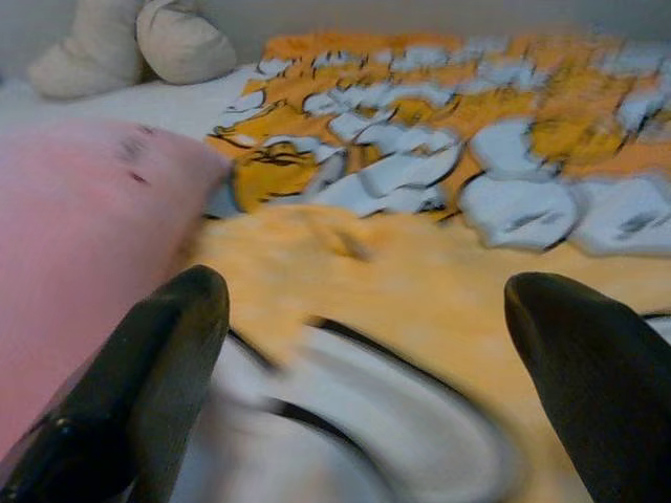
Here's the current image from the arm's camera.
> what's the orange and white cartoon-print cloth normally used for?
It looks like bedding, used for covering a bed or keeping warm.
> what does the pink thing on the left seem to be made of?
It seems to be made of soft, plush fabric.
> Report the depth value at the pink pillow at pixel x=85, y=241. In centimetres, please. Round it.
21 centimetres
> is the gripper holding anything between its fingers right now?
No, nothing is gripped.
